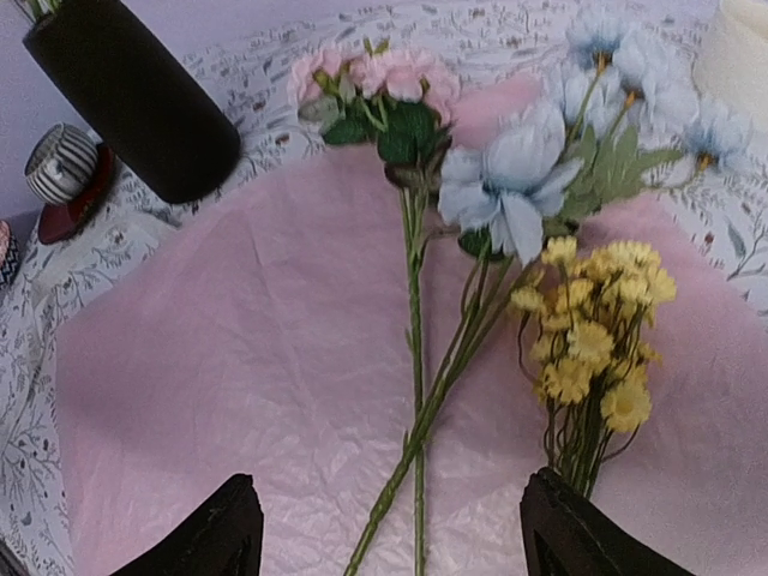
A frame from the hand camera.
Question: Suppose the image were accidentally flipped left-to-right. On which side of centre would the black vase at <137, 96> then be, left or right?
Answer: right

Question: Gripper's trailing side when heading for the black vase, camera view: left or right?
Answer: right

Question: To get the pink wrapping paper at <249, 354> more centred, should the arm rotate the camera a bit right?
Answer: no

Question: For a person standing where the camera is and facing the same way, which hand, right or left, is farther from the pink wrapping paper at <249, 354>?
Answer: right

